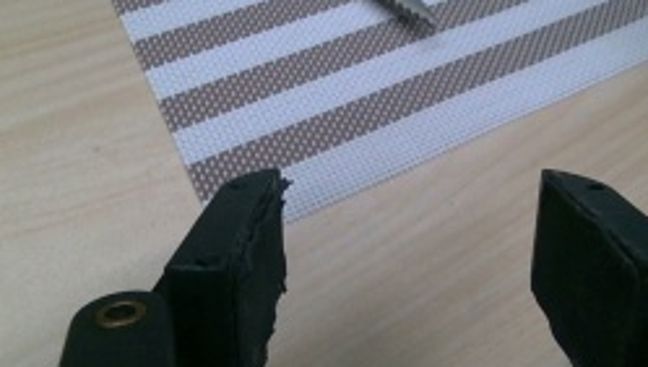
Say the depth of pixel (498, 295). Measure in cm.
13.6 cm
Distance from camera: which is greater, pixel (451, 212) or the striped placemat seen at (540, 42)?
The striped placemat seen at (540, 42)
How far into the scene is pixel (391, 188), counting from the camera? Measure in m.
0.149 m
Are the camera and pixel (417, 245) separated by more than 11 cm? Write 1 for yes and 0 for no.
1
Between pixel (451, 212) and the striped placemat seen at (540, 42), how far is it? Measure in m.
0.070 m
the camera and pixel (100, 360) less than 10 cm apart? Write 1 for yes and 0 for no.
1
